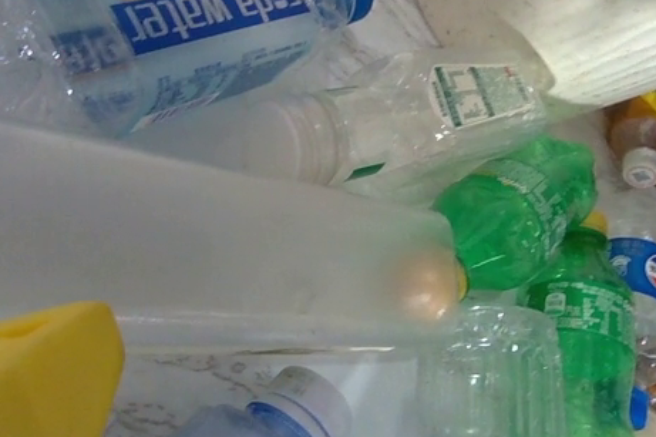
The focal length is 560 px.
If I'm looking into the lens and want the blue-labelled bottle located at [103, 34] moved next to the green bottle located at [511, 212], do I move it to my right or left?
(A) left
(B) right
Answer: (A)
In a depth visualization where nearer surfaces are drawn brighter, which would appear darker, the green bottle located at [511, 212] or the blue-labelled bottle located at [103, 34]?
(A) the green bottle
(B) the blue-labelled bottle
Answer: (A)
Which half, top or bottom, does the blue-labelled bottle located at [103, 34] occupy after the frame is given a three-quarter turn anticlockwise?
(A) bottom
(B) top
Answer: (B)
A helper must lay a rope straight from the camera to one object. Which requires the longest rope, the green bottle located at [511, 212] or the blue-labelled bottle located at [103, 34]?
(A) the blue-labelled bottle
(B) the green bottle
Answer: (B)
